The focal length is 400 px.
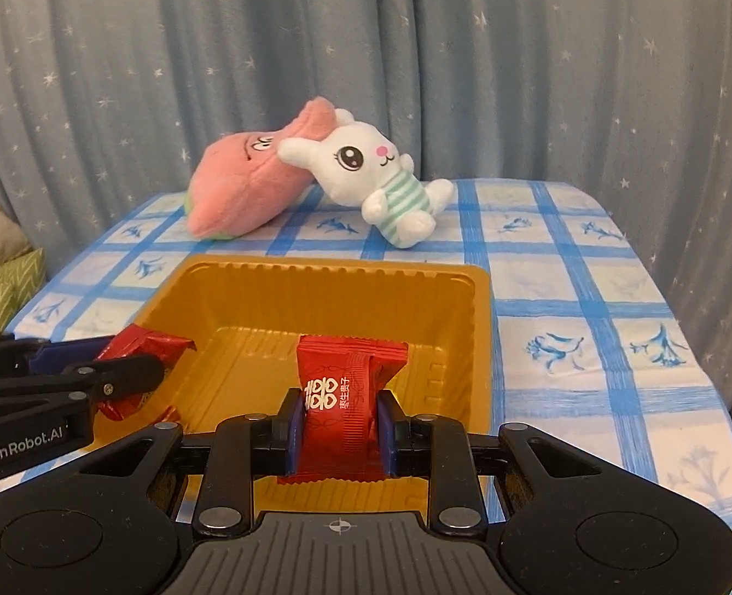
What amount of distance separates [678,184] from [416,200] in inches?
21.60

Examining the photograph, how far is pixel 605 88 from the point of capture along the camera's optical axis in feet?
1.764

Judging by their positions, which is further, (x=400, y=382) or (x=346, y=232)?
(x=346, y=232)

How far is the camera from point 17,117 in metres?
0.685

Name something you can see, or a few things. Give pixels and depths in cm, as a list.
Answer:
- orange plastic tray (318, 271): 32.5 cm

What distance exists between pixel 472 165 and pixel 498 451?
61.3 centimetres

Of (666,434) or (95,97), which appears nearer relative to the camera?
(666,434)

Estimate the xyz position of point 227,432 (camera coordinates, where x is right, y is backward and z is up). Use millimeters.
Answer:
(-31, -85, -30)

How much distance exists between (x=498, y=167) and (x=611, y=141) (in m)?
0.231

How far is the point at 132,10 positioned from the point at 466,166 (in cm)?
67.6

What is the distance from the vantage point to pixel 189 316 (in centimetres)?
34.1

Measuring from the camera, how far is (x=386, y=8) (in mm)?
503

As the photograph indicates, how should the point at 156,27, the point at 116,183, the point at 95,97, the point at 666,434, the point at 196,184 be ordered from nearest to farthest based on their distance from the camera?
the point at 666,434 → the point at 196,184 → the point at 156,27 → the point at 95,97 → the point at 116,183

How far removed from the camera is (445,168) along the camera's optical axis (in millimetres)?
652

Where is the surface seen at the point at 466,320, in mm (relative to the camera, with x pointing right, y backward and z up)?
(71, -281, -16)

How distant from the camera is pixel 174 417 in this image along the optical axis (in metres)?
0.280

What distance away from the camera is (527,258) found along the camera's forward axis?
1.408 ft

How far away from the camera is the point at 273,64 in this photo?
64.4 cm
